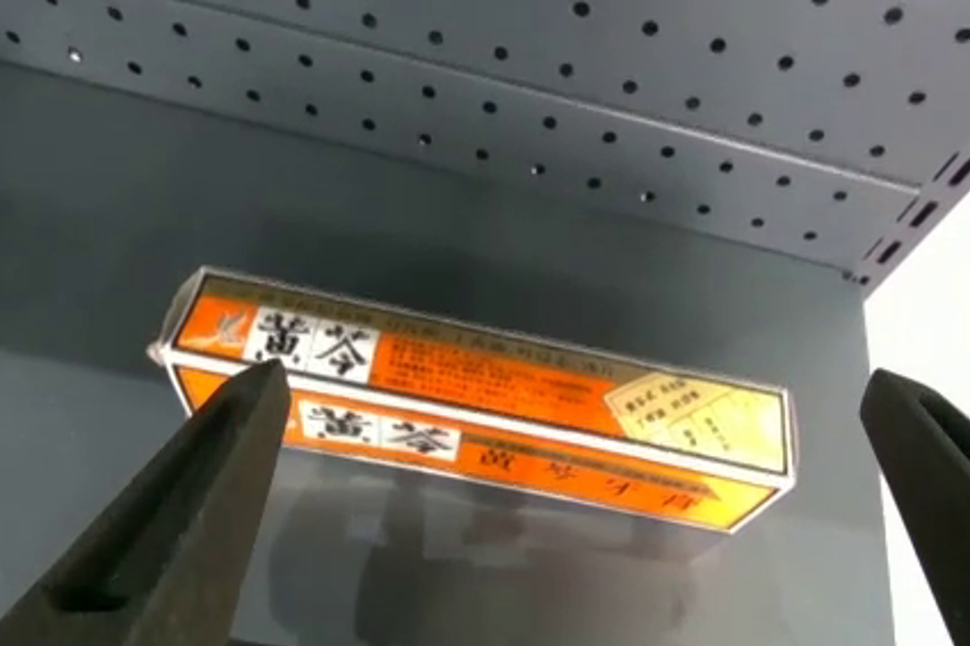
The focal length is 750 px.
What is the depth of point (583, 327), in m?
0.302
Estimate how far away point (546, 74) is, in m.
0.283
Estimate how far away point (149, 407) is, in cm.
25.5
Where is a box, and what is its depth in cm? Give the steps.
Location: (437, 396)
Edge pixels: (160, 338), (795, 470)
Span in the image = √((795 − 160)² + (470 − 338)²) = 649 px
Actual span ≈ 19.3 cm
Depth = focal length × actual span / span in the image = 750 × 19.3 / 649 = 22.3 cm
